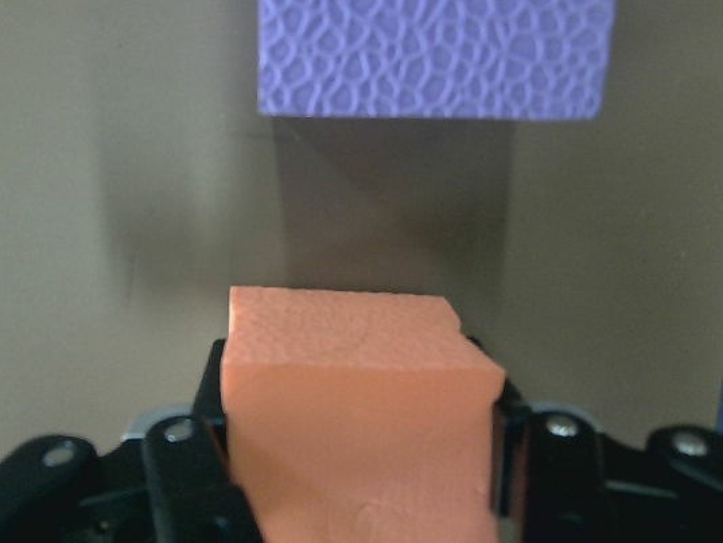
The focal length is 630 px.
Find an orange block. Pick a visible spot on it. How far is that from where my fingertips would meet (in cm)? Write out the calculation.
Where the fingertips would meet: pixel (348, 370), depth ~ 15.9 cm
Orange block: pixel (360, 395), depth ~ 11.9 cm
Ahead = object depth - fingertip depth = 11.9 - 15.9 = -4.0 cm
Right of the fingertips ~ -0.1 cm
Down from the fingertips ~ -0.5 cm
Straight-line distance = sqrt(ahead**2 + right**2 + down**2) = sqrt((-4.0)**2 + (-0.1)**2 + (-0.5)**2) = 4.0 cm
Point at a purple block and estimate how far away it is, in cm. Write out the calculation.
Position in the image: (431, 7)
Edges: (260, 8), (613, 8)
Span in the image = 613 - 260 = 353 px
Physical span ~ 5.6 cm
Distance from the camera = focal length * physical span / span in the image = 630 * 5.6 / 353 = 10.0 cm
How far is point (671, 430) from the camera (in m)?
0.107
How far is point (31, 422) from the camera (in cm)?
18.1
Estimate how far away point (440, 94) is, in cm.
10.2
